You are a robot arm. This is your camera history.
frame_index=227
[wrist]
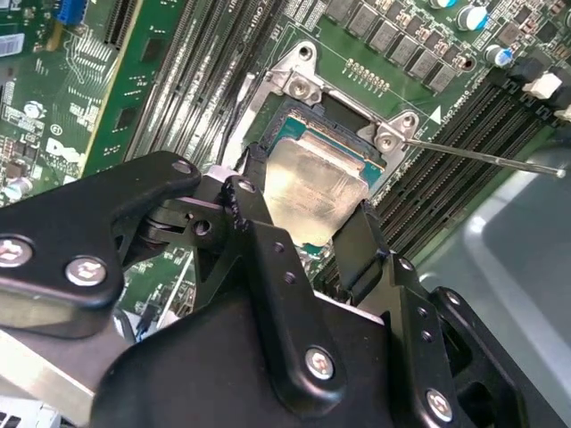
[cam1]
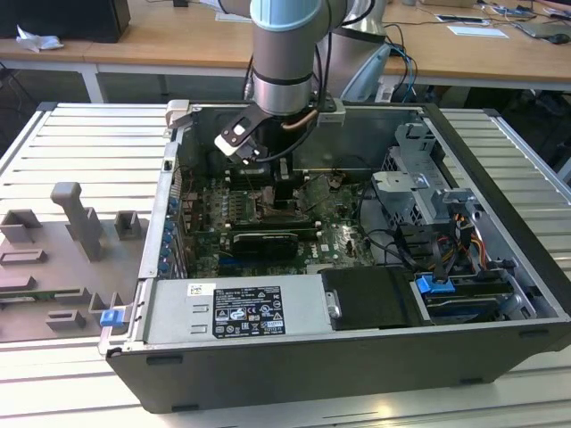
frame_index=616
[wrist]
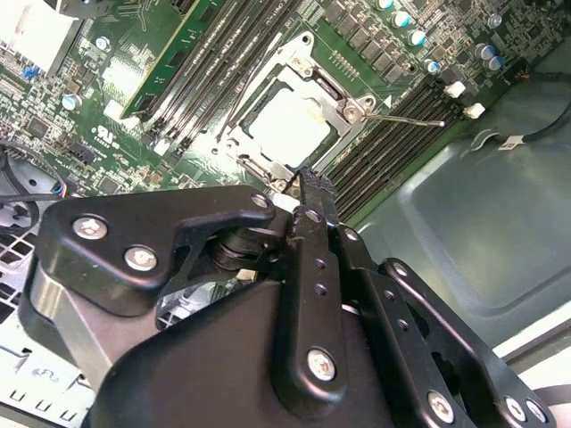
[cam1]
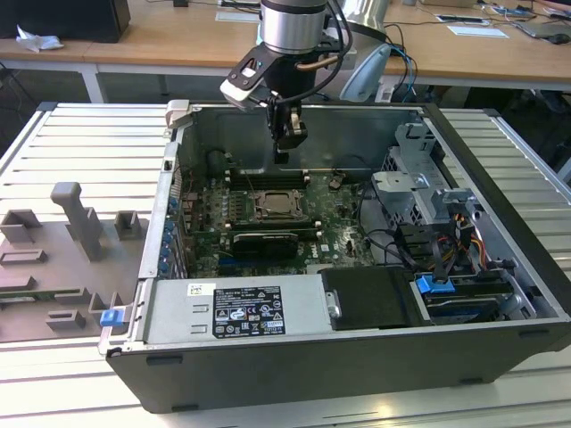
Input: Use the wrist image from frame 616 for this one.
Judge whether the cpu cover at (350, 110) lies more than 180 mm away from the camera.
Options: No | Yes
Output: Yes
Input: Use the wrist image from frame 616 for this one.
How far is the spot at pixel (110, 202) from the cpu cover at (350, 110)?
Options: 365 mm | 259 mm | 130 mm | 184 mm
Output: 184 mm
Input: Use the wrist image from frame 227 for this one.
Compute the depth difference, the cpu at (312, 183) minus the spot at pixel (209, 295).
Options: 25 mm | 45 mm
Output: 45 mm
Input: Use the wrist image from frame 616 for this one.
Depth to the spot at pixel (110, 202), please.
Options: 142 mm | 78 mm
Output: 78 mm
